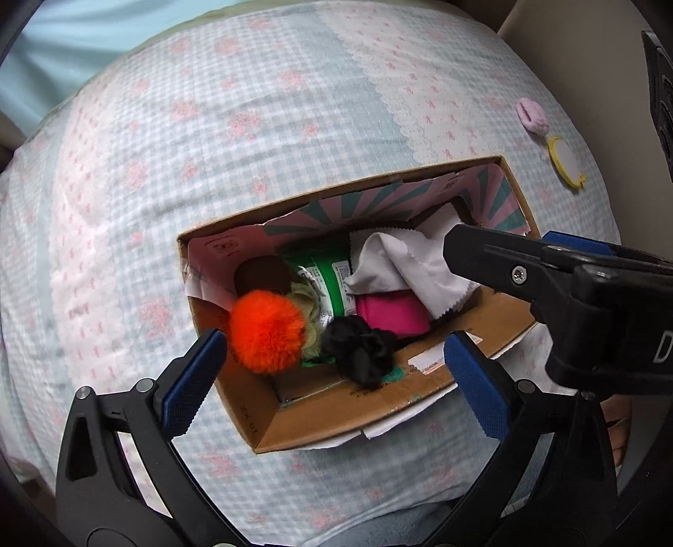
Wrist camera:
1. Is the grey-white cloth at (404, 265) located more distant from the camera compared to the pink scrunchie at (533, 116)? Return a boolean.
False
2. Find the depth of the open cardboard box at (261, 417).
About 0.176 m
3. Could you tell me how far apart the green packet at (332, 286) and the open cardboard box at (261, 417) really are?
About 0.131 m
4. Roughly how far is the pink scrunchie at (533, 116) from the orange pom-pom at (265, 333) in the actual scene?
About 0.541 m
